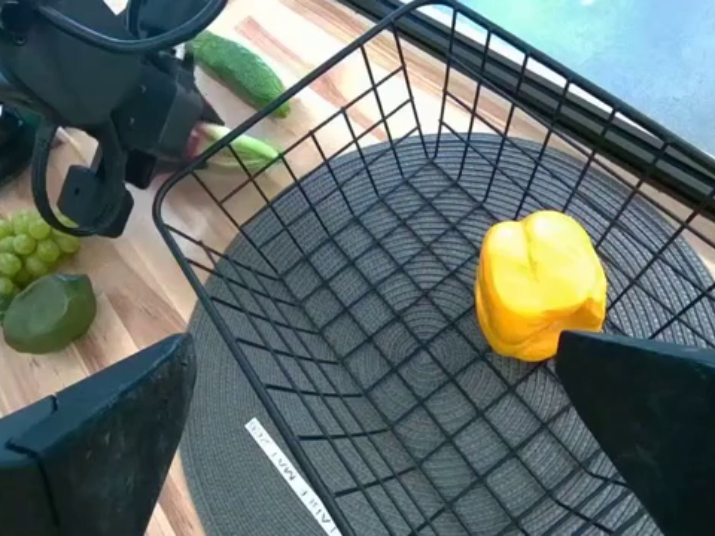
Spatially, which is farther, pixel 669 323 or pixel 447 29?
pixel 447 29

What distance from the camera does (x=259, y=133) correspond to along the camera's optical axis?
1.490 feet

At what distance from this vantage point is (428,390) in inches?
12.86

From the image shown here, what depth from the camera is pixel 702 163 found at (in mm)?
220

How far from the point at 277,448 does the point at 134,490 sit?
268 millimetres

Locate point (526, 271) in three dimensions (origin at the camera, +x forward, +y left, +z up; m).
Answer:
(0.272, -0.093, -0.002)

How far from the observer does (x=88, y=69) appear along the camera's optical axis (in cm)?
24.8

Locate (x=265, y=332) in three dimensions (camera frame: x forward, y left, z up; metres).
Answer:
(0.368, 0.070, -0.050)

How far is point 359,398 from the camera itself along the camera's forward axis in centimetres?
33.4

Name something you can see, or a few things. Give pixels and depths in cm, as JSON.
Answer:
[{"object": "yellow pepper", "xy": [536, 286], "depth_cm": 26.7}]

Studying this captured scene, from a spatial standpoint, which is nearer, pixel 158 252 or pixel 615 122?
pixel 615 122

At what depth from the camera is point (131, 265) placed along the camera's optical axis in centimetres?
42.1

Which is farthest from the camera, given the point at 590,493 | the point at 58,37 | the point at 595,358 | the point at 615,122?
the point at 615,122

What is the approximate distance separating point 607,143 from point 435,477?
10.50 inches

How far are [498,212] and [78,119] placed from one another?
0.285 meters

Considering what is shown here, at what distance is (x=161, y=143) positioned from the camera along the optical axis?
0.301 meters

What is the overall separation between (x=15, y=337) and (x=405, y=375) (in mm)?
306

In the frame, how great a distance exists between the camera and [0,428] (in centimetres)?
6.2
